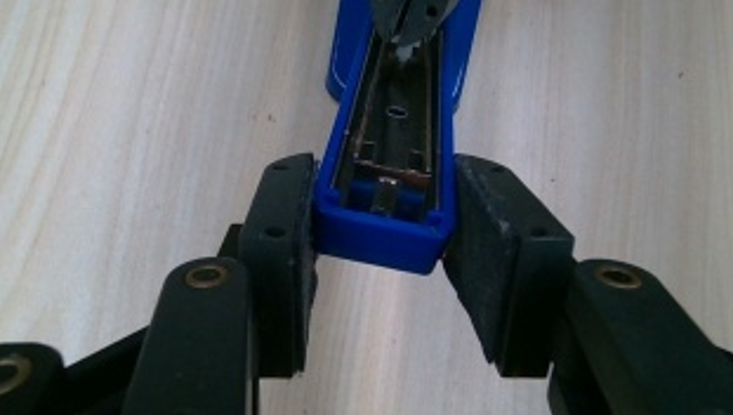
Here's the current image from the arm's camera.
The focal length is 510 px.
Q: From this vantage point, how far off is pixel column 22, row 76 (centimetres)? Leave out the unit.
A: 18.3
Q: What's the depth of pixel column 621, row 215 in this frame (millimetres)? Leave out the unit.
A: 185
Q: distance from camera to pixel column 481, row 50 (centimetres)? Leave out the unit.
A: 19.7
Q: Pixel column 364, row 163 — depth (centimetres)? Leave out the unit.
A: 9.3
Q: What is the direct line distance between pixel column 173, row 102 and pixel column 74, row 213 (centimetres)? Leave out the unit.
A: 5.2
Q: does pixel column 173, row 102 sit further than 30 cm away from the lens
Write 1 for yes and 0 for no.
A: 0
